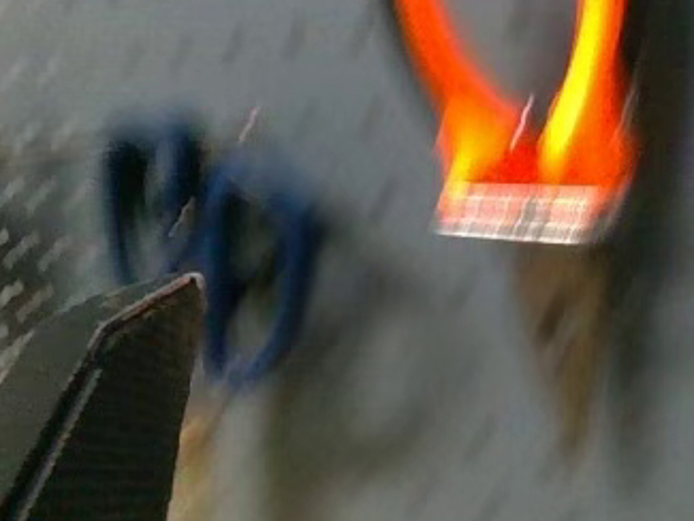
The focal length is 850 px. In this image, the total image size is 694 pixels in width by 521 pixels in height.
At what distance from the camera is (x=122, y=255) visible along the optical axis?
30.9 centimetres

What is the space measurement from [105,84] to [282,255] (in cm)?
10.2

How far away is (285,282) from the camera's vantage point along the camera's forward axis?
0.27 meters

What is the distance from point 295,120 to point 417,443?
0.364 ft

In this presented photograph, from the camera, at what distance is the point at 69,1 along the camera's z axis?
30.9 centimetres

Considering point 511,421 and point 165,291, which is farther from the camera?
point 511,421

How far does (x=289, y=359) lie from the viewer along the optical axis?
0.966ft

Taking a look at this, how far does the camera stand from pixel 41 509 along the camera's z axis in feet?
0.21

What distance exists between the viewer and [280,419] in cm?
31.1

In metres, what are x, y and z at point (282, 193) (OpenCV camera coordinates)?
(-0.019, -0.021, 0.260)

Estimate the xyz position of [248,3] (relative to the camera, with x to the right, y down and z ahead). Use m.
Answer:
(-0.029, -0.079, 0.258)

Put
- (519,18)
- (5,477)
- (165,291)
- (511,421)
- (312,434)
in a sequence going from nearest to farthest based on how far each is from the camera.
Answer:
(5,477)
(165,291)
(519,18)
(511,421)
(312,434)

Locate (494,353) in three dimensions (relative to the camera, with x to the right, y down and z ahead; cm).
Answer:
(4.3, 2.7, 24.4)

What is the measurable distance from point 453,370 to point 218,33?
13.0cm

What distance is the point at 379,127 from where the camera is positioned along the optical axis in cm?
24.2

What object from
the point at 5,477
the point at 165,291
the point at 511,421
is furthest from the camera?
the point at 511,421

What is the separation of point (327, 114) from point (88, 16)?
11.1 cm

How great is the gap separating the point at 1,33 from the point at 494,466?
25.2 centimetres

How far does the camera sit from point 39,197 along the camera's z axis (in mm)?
356

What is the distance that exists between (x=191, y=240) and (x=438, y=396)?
0.306 ft

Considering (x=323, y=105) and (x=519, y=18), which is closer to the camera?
(x=519, y=18)

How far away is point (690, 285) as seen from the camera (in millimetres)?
200

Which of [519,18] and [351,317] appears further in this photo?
[351,317]
